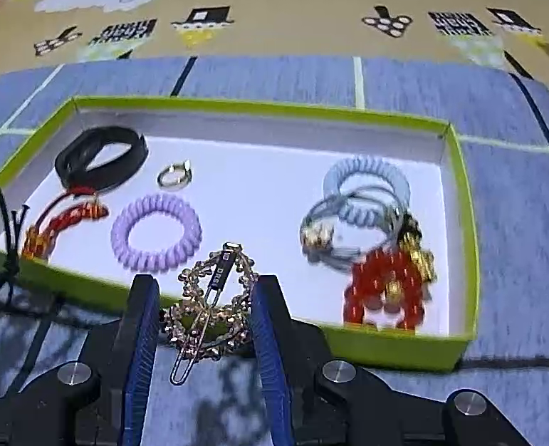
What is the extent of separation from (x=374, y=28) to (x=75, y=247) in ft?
1.79

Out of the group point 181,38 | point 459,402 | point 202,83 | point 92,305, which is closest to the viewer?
point 459,402

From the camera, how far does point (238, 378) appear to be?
187 millimetres

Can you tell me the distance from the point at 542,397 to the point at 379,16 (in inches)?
24.77

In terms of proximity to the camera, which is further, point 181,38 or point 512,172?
point 181,38

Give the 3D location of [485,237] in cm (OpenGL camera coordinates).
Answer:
(12.3, -1.1, -23.4)

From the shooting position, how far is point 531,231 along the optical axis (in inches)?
9.24

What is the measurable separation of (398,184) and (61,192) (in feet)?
0.73

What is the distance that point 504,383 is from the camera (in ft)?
0.58

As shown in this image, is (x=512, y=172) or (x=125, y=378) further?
(x=512, y=172)

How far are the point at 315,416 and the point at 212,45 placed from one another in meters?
0.58

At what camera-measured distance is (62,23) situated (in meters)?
0.71

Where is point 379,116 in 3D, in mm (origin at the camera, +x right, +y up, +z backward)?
(68, 66, -269)

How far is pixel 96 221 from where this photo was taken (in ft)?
0.83

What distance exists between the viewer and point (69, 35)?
0.66 meters

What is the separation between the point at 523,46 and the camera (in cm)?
55.5

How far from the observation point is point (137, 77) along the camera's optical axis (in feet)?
1.26

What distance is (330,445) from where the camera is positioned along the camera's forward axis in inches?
2.74

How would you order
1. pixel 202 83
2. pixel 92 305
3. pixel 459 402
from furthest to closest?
1. pixel 202 83
2. pixel 92 305
3. pixel 459 402

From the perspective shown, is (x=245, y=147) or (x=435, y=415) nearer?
(x=435, y=415)

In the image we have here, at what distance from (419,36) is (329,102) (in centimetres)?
34.5

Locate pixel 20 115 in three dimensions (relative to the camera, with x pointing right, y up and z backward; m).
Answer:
(-0.240, 0.100, -0.357)

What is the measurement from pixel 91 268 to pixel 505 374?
0.22 meters
